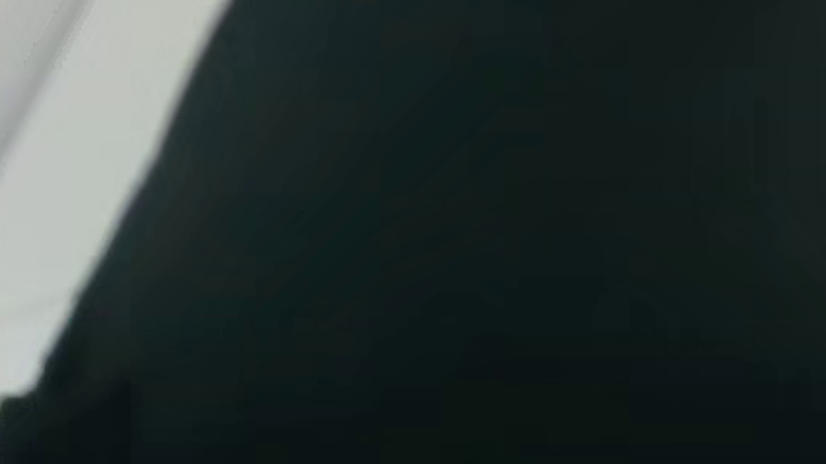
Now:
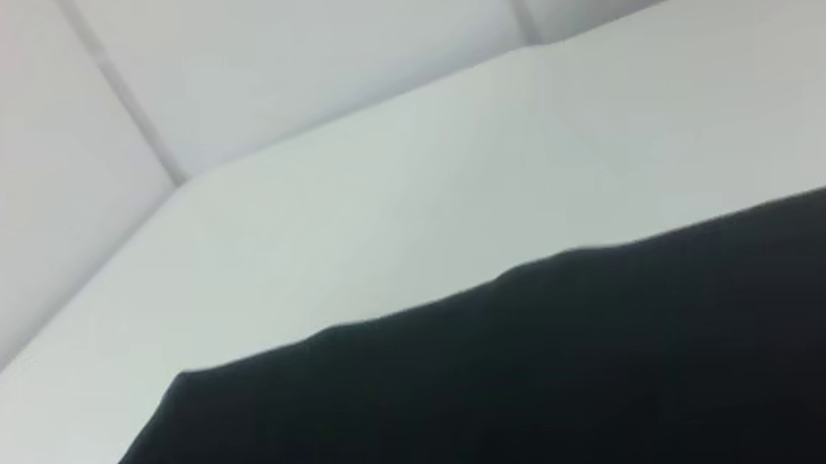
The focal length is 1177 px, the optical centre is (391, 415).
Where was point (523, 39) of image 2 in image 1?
out of view
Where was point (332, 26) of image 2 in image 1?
out of view
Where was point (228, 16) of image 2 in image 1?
out of view
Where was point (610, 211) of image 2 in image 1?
out of view
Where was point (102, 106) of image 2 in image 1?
out of view
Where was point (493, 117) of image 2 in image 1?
out of view
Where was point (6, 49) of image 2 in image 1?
out of view
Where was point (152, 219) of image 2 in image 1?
out of view
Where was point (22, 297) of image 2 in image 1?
out of view
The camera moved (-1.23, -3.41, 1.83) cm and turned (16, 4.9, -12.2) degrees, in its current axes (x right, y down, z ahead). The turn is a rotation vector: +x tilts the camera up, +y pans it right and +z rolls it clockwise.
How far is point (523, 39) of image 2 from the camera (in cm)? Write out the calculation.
In image 1: out of view, so can't triangulate
Estimated depth ≈ 97.0 cm
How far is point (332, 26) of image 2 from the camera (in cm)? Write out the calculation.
In image 1: out of view, so can't triangulate
Estimated depth ≈ 101.7 cm
